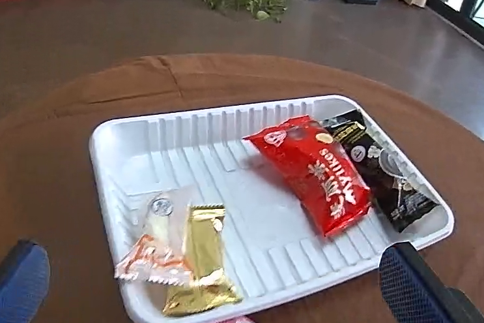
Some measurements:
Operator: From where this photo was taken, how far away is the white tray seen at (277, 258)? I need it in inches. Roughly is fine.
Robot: About 13 inches.
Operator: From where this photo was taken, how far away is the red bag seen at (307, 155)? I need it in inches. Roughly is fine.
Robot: About 14 inches.
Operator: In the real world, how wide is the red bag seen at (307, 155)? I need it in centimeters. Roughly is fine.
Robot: Something like 6 centimeters.
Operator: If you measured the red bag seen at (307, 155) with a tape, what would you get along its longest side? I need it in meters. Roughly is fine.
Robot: close to 0.11 meters
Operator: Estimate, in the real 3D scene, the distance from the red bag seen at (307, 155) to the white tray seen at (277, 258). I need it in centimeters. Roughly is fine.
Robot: approx 9 centimeters
